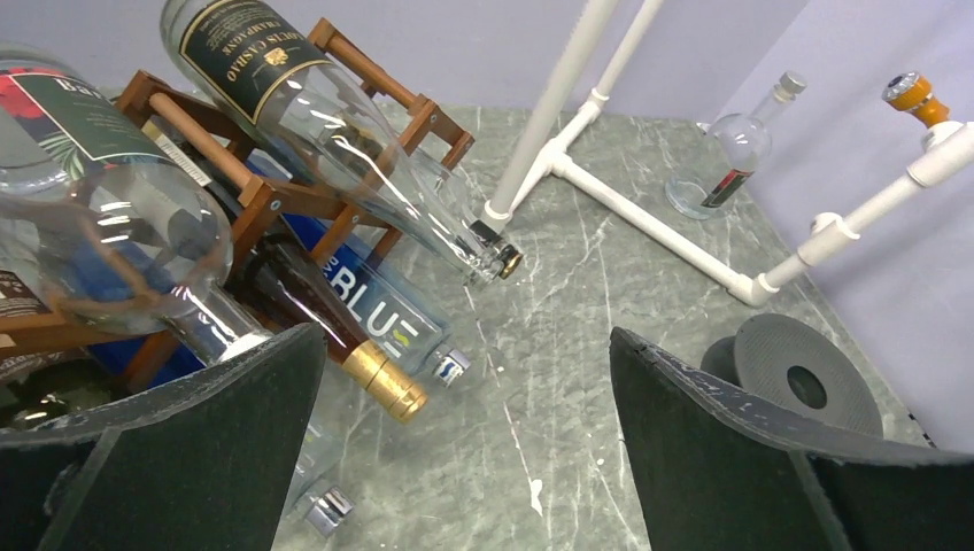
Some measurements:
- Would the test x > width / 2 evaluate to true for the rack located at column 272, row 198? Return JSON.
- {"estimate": "no"}
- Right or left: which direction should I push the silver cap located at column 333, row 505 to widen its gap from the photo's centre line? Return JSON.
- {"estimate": "left"}
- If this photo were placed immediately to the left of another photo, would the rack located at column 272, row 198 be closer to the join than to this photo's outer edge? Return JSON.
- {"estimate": "no"}
